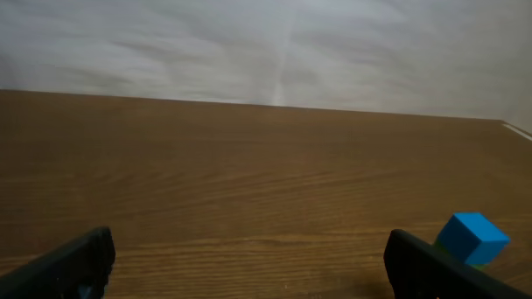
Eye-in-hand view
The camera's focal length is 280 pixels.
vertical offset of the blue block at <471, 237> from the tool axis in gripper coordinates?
down: 84mm
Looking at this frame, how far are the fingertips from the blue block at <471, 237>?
roughly 209mm
